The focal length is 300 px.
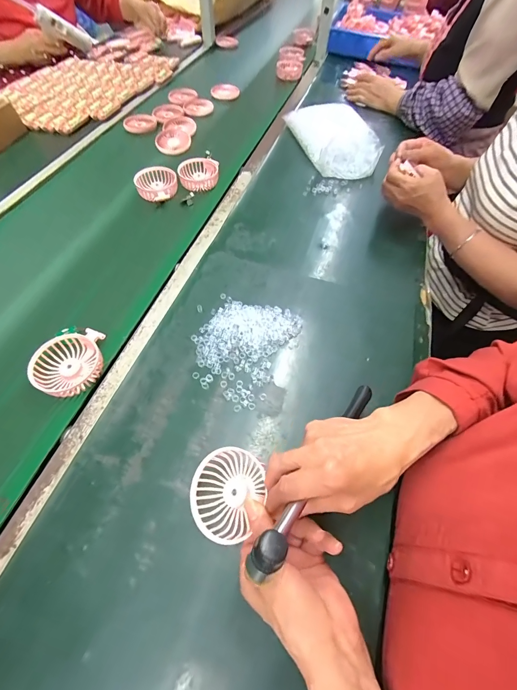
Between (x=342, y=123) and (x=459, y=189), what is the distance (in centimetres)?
33.3

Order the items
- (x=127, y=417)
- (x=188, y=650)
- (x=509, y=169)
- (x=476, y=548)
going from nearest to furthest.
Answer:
1. (x=476, y=548)
2. (x=188, y=650)
3. (x=127, y=417)
4. (x=509, y=169)

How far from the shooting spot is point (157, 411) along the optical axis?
1.318ft

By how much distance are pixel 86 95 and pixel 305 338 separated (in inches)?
39.44

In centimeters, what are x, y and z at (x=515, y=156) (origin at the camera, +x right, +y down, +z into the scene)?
(43.0, -31.5, 50.9)

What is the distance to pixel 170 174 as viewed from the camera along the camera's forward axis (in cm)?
66.8

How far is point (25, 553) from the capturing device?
12.11 inches

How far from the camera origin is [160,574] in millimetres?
314

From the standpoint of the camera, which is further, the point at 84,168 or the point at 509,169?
the point at 84,168

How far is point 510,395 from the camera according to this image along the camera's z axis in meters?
0.30

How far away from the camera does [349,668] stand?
21.6 cm

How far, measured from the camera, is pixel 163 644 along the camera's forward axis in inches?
11.21

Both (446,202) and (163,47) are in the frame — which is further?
(163,47)

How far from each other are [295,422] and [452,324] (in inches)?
18.32

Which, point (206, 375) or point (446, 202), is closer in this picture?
point (206, 375)

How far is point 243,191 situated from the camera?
2.202 feet

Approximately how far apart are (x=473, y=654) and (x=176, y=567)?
10.24 inches

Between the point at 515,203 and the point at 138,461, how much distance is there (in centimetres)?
69.1

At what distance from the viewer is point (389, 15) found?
120.4 cm

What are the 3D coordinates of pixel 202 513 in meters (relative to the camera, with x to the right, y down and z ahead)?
(-0.060, 0.180, 0.325)

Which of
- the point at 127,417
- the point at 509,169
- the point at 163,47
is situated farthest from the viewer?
the point at 163,47

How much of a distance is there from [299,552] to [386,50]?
1469mm

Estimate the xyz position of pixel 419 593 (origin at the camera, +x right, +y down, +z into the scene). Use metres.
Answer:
(0.131, 0.203, 0.248)
